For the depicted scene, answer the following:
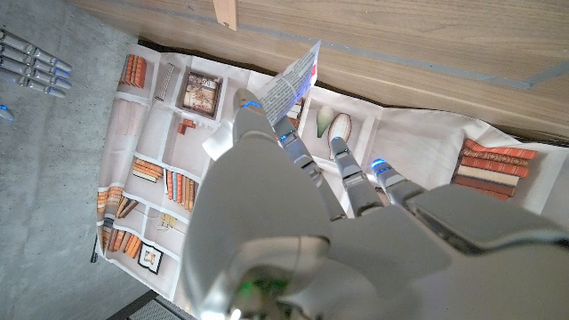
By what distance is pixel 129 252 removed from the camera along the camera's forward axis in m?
0.820

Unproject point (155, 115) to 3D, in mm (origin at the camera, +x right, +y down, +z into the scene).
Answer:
(-497, -192, 751)

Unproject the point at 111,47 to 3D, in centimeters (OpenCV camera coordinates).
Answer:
(-73.0, -47.3, 82.8)

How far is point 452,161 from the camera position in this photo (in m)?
0.456

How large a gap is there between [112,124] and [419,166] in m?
1.046

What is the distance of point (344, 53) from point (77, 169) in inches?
45.32

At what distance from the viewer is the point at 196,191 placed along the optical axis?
0.735 meters

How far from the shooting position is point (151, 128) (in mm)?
753

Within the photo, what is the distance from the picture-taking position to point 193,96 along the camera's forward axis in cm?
71.0

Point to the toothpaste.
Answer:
[289,84]

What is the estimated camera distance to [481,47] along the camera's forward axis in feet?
0.818

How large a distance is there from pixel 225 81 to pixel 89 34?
0.586 m

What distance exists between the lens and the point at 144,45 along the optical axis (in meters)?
0.843

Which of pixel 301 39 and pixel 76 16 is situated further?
pixel 76 16

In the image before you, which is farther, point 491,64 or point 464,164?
point 464,164

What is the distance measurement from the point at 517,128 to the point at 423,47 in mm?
334

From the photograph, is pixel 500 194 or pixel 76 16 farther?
pixel 76 16

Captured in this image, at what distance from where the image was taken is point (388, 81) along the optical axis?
1.374ft
